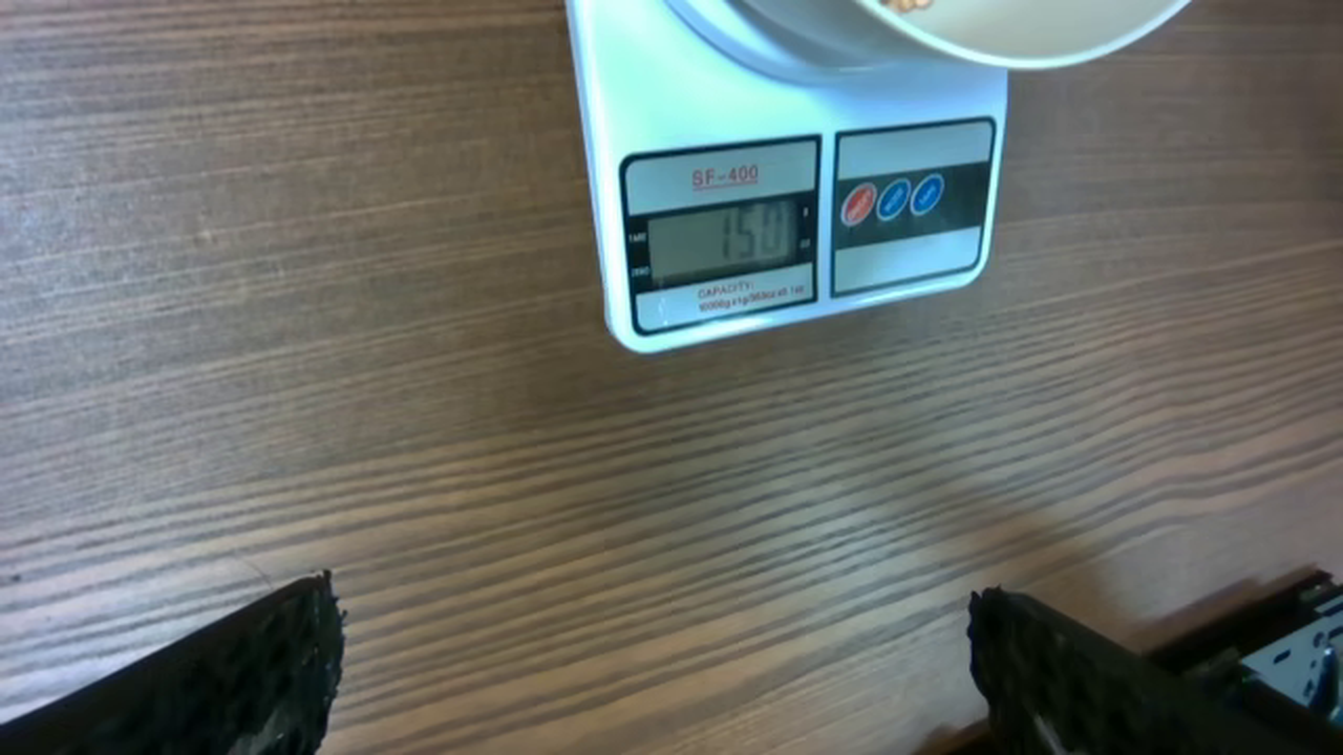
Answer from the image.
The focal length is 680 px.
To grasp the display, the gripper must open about 2 centimetres.
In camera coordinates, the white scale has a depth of 21 centimetres.
